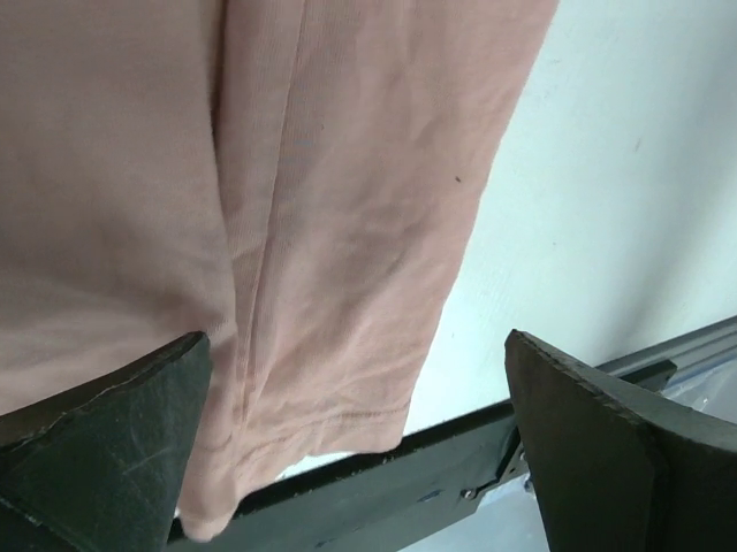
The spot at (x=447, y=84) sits 0.156 meters from the camera.
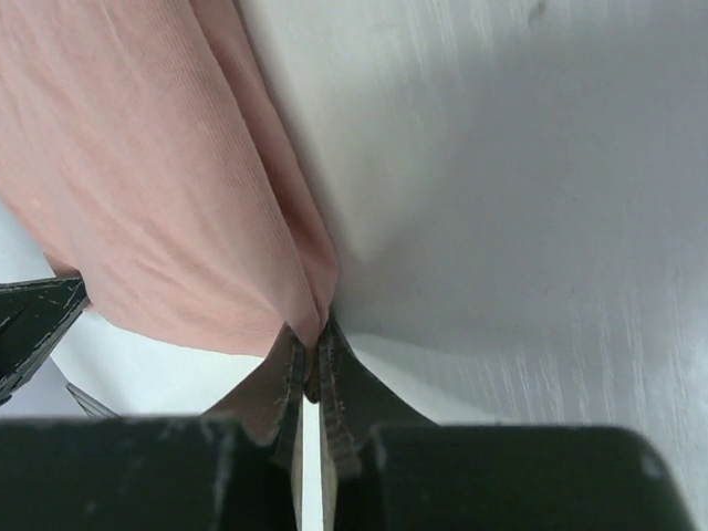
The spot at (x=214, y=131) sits 0.120 meters from the camera.
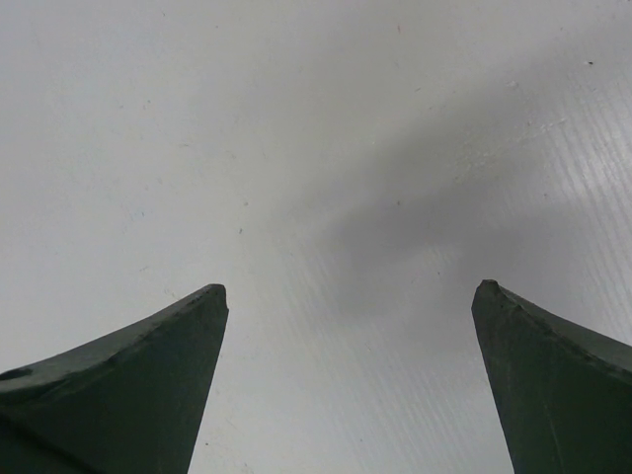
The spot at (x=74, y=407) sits 0.072 meters from the camera.
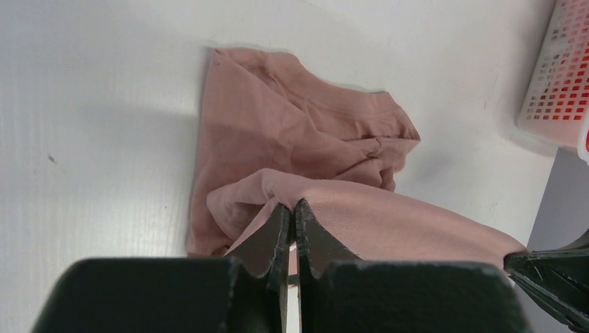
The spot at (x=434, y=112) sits 0.402 meters from the camera.
